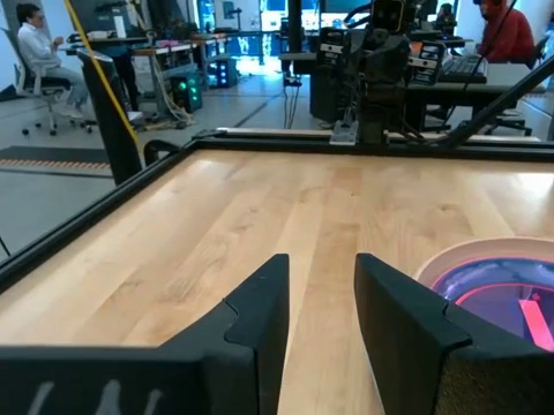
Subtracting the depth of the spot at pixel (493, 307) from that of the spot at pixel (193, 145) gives 50.9 cm.
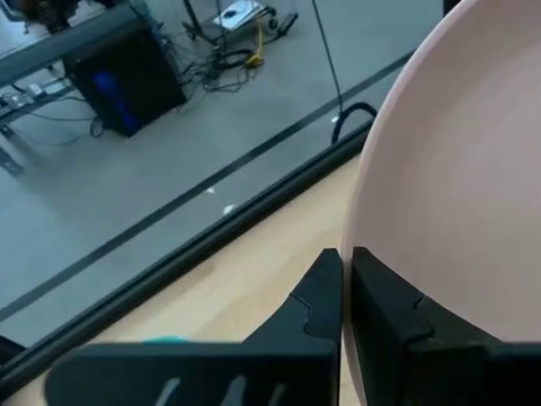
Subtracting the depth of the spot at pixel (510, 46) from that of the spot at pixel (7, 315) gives 164.1 cm.
